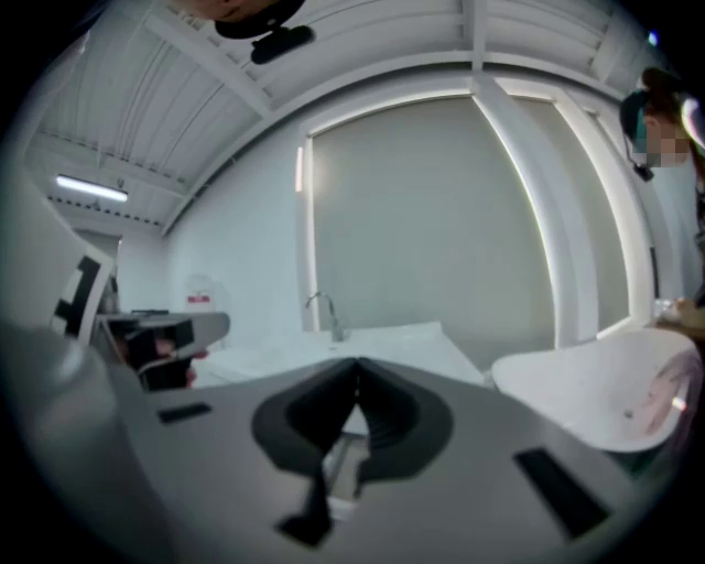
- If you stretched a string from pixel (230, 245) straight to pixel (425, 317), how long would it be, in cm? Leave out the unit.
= 166.6
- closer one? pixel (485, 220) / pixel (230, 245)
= pixel (485, 220)
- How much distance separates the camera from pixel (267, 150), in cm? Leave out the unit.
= 126.4
